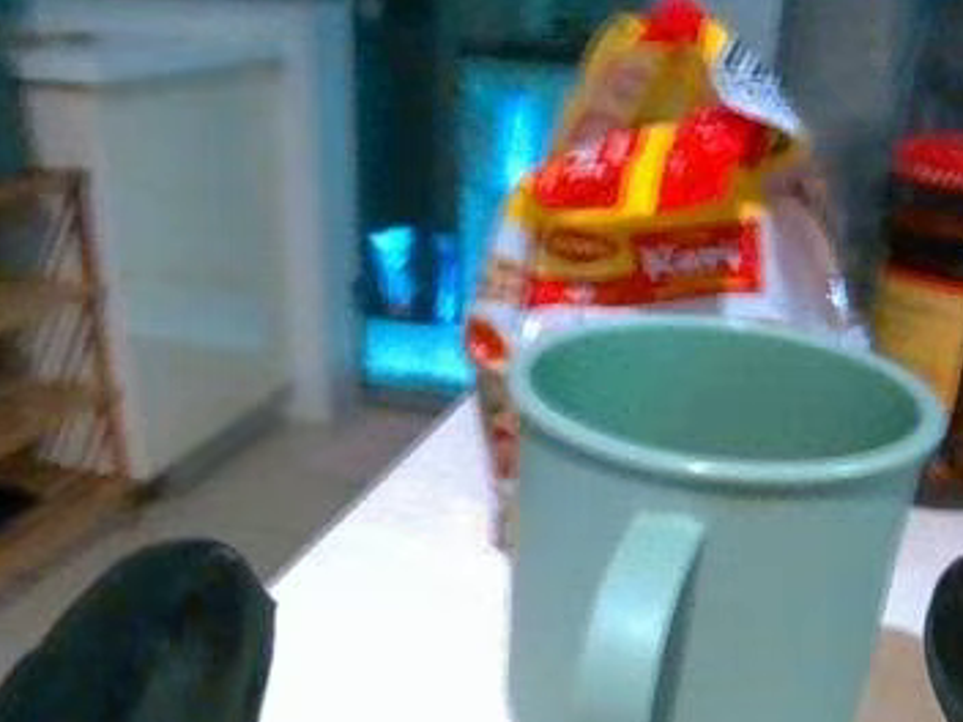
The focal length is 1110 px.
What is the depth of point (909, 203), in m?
0.321
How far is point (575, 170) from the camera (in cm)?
26.9
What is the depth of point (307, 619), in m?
0.281
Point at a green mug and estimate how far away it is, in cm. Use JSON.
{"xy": [718, 469], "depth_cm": 18.3}
